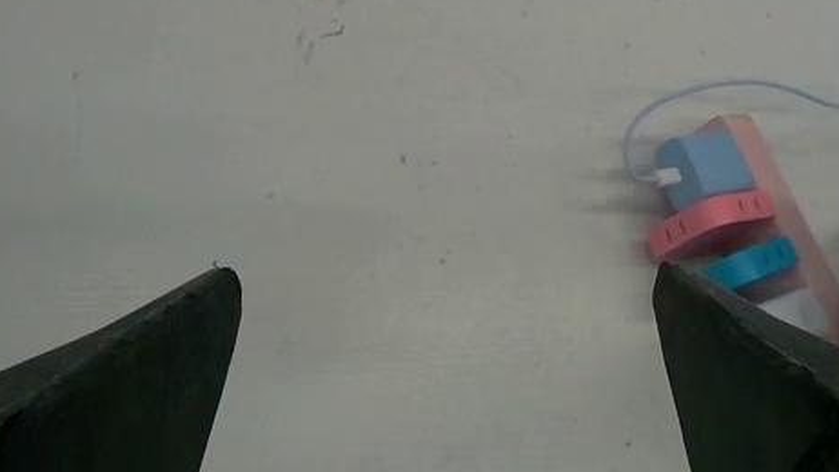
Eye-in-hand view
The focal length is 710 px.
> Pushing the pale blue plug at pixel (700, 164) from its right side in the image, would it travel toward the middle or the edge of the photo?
the middle
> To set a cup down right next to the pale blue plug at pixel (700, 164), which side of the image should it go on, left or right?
right
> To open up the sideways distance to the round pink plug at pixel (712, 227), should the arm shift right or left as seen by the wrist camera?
left
